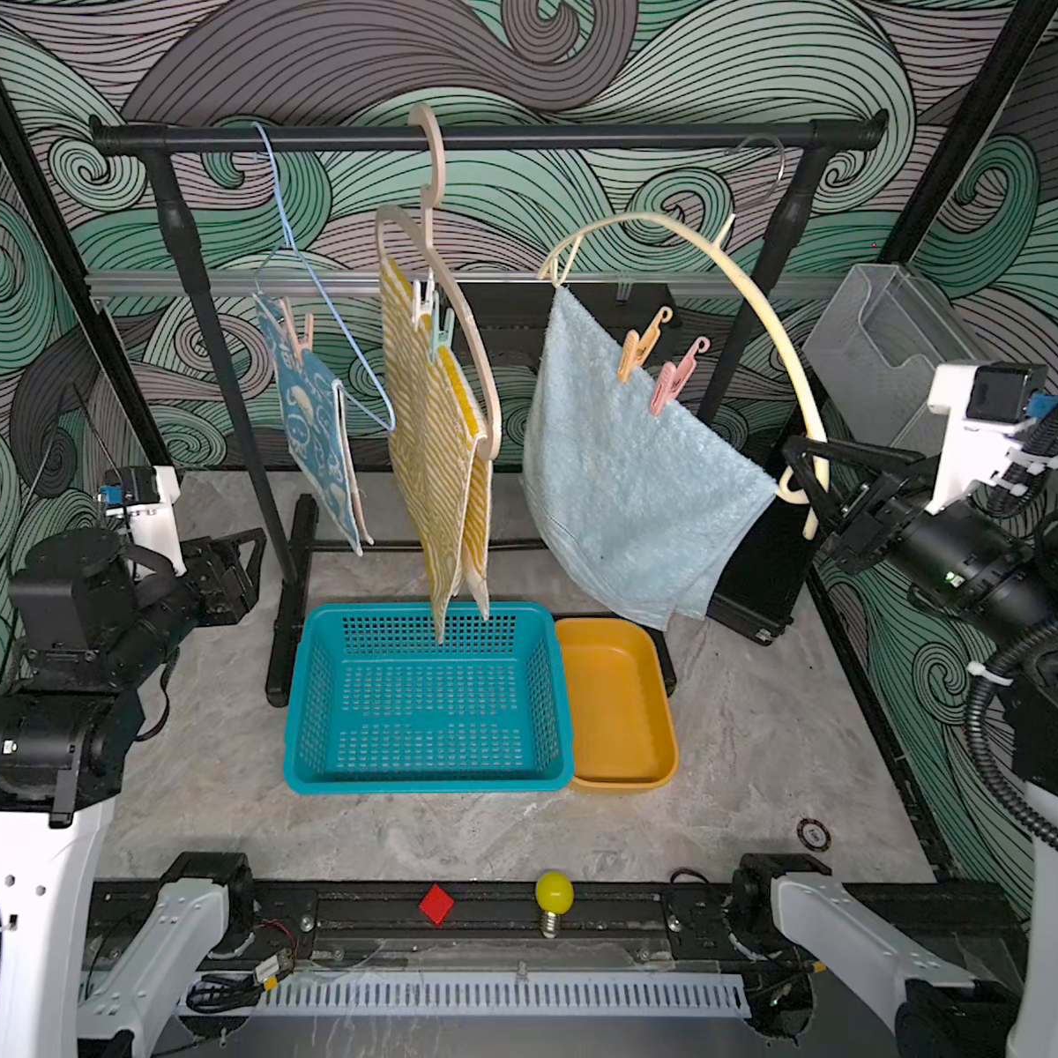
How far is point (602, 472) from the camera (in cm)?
69.9
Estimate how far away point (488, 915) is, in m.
0.762
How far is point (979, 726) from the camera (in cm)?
35.9
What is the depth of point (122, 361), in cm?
107.2
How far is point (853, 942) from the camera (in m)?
0.526
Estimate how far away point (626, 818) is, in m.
0.834
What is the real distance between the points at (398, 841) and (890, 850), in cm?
61.9
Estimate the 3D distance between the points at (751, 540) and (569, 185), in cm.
57.6
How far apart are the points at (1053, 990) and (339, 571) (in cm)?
91.1
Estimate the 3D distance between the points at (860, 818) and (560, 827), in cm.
38.7
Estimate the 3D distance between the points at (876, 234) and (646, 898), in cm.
96.9
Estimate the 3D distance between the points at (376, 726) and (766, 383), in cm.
89.2
